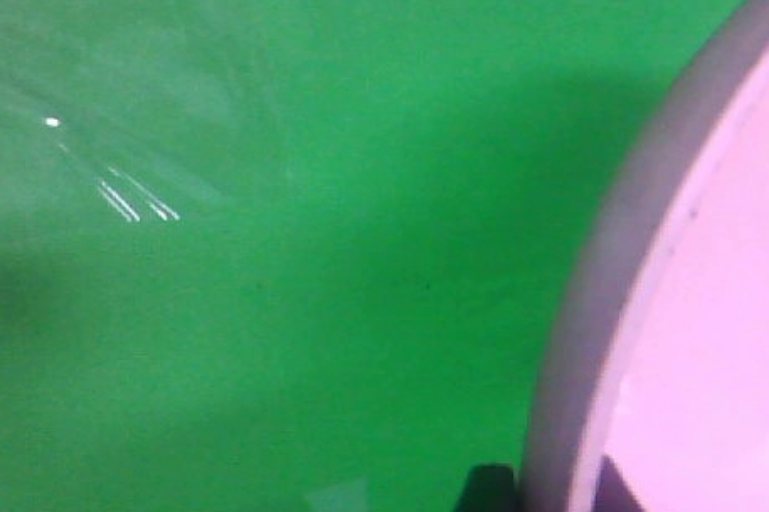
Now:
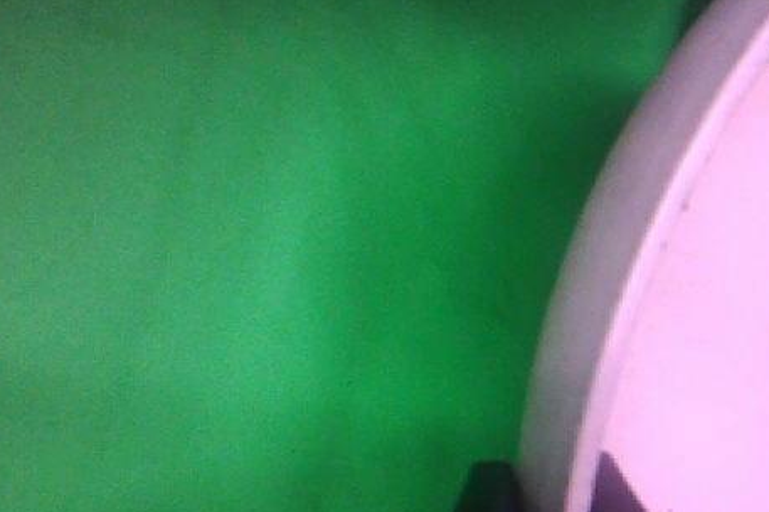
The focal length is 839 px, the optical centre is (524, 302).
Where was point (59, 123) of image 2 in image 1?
out of view
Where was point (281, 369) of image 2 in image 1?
out of view
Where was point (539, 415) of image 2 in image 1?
moved
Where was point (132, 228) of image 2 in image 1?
out of view
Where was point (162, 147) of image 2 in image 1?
out of view
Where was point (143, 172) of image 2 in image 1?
out of view
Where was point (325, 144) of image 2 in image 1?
out of view
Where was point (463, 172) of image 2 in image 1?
out of view
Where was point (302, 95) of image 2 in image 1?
out of view
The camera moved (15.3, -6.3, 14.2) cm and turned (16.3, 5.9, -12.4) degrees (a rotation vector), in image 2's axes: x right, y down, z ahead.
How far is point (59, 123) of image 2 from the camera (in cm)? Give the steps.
Same point in image 1: out of view, so can't triangulate
Depth ~ 16.2 cm
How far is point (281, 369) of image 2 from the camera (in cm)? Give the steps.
Same point in image 1: out of view, so can't triangulate
Depth ~ 19.9 cm
